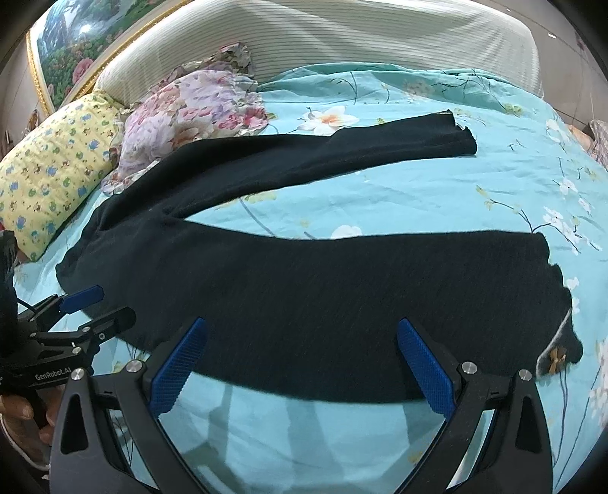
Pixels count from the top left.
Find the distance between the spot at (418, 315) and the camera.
12.4 cm.
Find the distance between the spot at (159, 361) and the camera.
6.8 cm.
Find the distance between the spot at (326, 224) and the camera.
21.3 cm.
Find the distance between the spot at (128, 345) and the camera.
16.9 cm.
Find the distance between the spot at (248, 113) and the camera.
42.5 cm.
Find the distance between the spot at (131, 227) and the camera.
27.7 cm.
